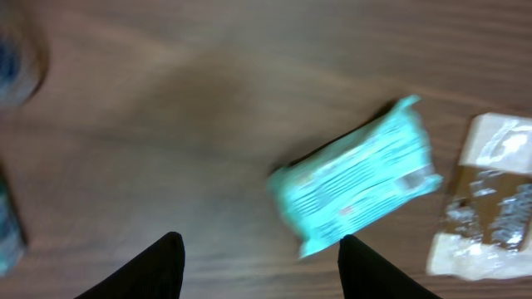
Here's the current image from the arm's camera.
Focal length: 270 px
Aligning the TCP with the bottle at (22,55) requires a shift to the left.
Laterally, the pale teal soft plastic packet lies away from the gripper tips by 0.068 m to the right.
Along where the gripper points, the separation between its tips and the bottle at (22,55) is 0.115 m.
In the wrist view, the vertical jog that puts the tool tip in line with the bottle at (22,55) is 0.054 m up.
